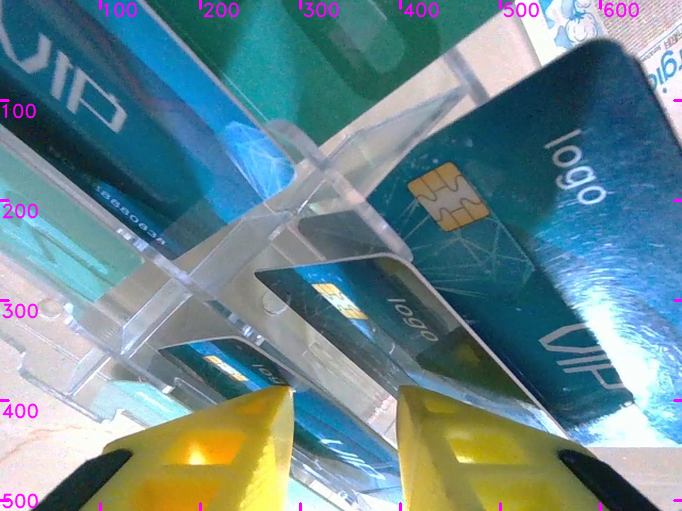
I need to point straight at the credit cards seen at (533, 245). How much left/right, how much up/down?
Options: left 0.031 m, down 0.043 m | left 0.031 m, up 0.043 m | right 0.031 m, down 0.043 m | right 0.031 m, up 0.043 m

right 0.031 m, up 0.043 m

